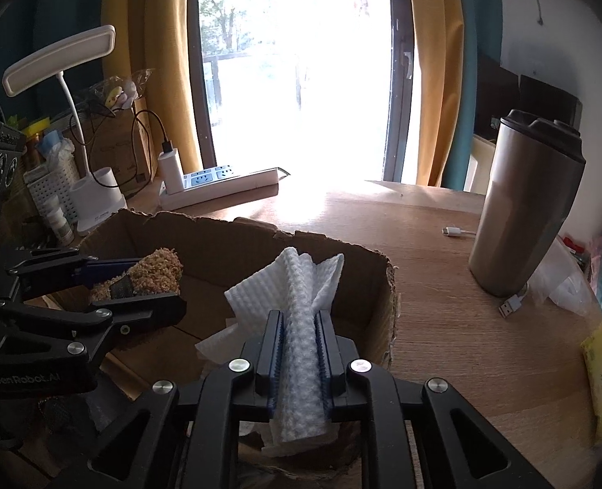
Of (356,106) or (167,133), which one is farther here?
(356,106)

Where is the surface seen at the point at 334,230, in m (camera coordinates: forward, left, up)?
(0.286, -0.038, 0.015)

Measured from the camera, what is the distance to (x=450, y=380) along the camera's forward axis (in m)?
0.139

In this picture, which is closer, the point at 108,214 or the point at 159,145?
the point at 108,214

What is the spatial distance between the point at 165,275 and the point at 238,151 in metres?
1.174

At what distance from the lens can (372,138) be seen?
111.5cm

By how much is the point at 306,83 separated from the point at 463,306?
1115 millimetres

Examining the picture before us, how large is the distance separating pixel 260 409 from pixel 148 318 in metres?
0.074

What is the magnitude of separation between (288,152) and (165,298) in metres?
1.202

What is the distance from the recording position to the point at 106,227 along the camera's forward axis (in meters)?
0.201

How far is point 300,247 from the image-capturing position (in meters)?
0.164

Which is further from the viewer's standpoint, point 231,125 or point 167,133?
point 231,125

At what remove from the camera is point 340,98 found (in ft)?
3.311

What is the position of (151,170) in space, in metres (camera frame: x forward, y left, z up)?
(0.432, 0.301, 0.152)

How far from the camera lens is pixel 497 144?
15.6 centimetres

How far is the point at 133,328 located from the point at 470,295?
0.260 meters

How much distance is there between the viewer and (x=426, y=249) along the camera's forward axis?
0.252 m

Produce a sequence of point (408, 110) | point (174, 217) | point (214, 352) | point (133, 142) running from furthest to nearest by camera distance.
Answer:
point (408, 110) > point (133, 142) > point (174, 217) > point (214, 352)

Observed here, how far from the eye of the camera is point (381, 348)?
10.5 cm

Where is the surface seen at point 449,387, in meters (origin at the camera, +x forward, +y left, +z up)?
(0.061, -0.048, -0.046)

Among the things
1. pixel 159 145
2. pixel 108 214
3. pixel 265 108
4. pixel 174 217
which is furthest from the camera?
pixel 265 108

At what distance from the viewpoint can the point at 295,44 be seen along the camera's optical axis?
85.9 cm

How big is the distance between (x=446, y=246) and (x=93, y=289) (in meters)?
0.327
